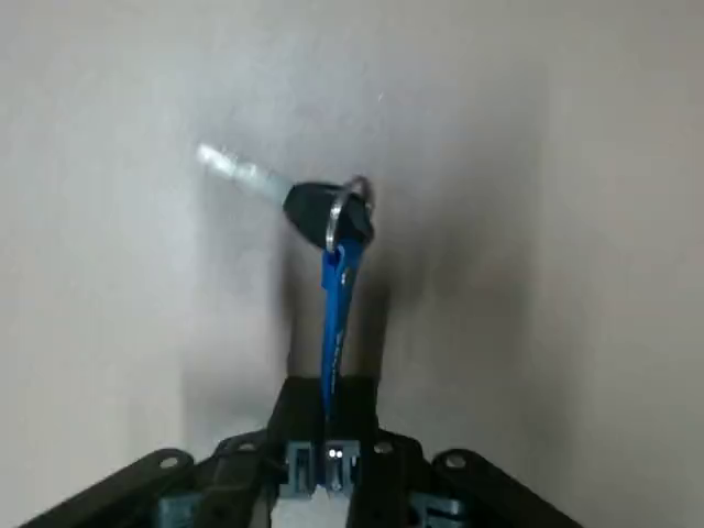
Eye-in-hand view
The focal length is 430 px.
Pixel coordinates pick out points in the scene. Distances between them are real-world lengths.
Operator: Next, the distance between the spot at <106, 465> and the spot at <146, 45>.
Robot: Approximately 16.6cm.
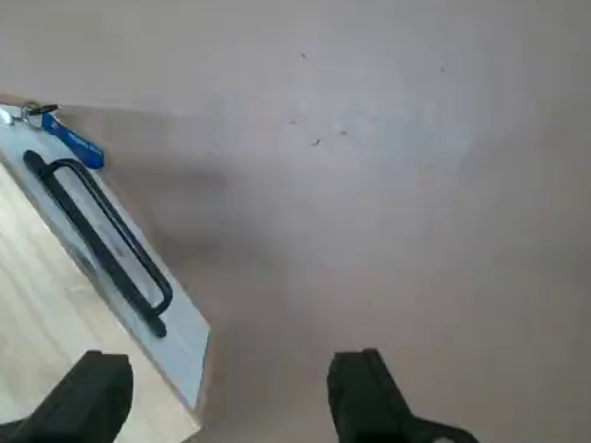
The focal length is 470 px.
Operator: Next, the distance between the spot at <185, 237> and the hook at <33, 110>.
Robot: Approximately 22.6cm.
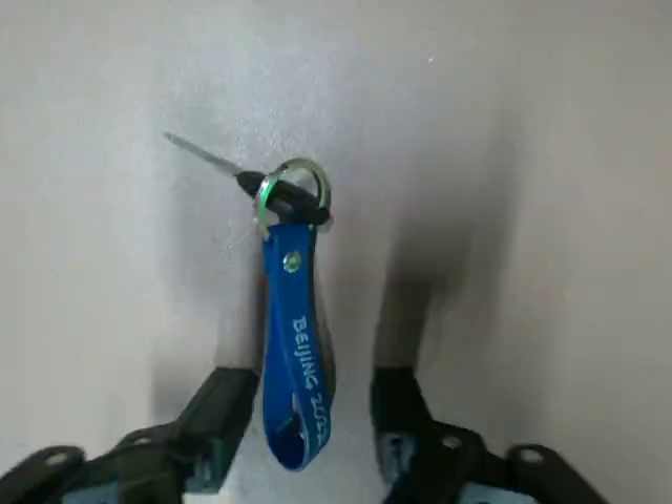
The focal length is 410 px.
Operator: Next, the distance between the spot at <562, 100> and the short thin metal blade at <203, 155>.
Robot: Approximately 13.9cm.
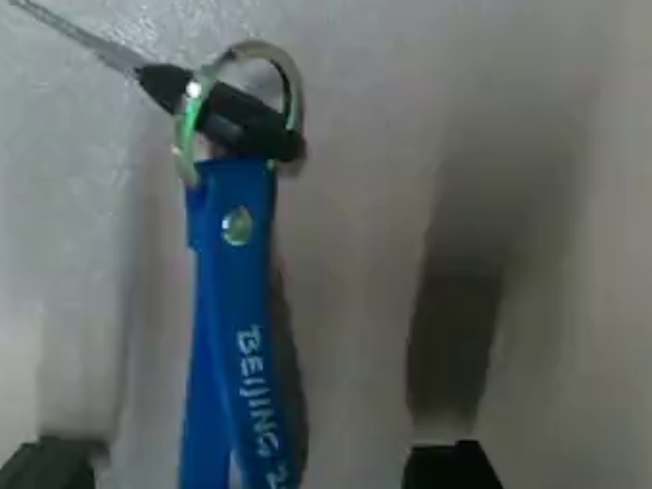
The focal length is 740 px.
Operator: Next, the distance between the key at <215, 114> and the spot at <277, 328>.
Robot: Approximately 5.1cm.
